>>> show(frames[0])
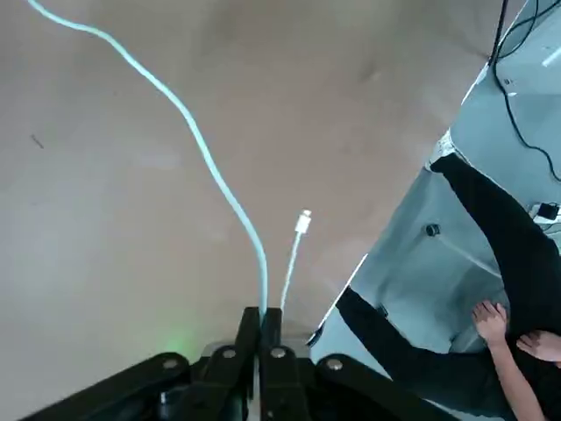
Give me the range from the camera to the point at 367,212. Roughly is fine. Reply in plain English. I'd say 22in.
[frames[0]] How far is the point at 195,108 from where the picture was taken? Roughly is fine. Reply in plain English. Roughly 18in from the viewpoint.
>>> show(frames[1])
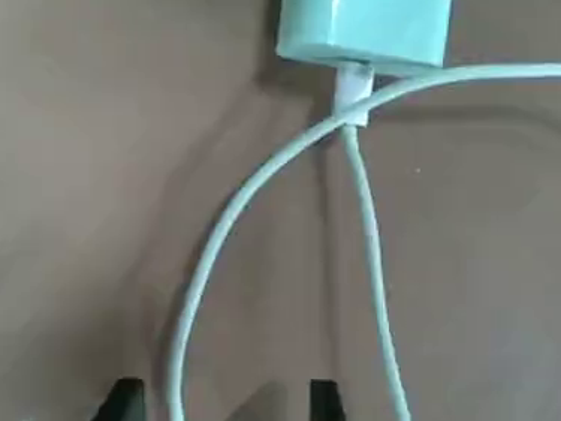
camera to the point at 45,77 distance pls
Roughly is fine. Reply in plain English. Roughly 6in.
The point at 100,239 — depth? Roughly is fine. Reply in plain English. Around 6in.
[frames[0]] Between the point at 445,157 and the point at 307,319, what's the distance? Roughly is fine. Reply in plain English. Straight line: 39in.
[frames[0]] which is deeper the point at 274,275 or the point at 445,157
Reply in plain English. The point at 445,157 is the more distant one.
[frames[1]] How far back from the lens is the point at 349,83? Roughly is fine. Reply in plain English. Roughly 6in from the viewpoint.
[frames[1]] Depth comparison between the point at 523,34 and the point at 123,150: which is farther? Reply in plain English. The point at 523,34 lies farther out.
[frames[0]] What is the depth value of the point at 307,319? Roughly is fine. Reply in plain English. Roughly 24in.
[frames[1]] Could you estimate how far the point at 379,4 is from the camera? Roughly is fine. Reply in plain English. Depth: 6in.
